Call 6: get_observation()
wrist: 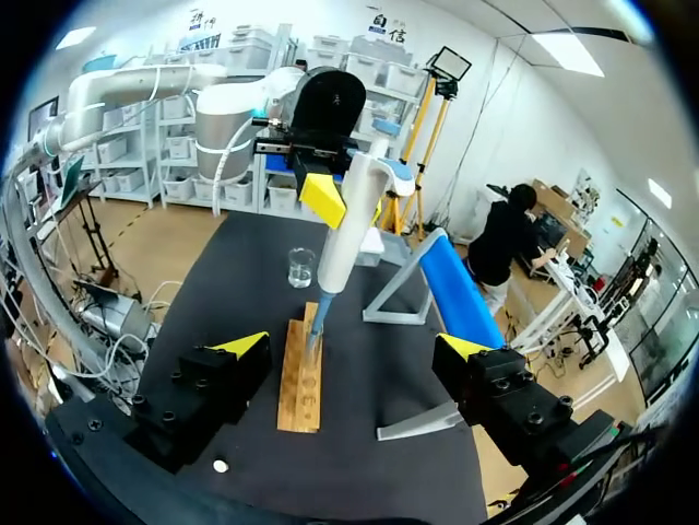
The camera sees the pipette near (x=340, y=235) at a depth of 17.1 cm.
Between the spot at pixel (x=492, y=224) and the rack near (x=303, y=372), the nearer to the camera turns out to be the rack near (x=303, y=372).
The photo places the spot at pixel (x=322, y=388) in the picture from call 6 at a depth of 38.5 cm.
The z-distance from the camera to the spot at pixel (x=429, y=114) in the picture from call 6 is 191.9 cm.
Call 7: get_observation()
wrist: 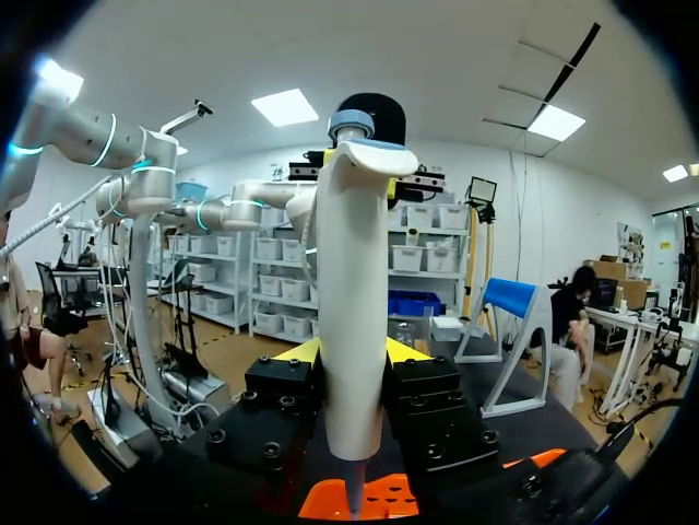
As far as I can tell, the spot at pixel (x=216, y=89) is 155.7 cm from the camera.
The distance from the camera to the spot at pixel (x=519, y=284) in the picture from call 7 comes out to 40.2 cm.
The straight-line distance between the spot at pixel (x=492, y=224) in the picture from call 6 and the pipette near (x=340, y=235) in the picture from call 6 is 155.9 cm.
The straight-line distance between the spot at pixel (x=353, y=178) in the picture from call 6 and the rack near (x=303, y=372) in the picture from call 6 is 30.6 cm.
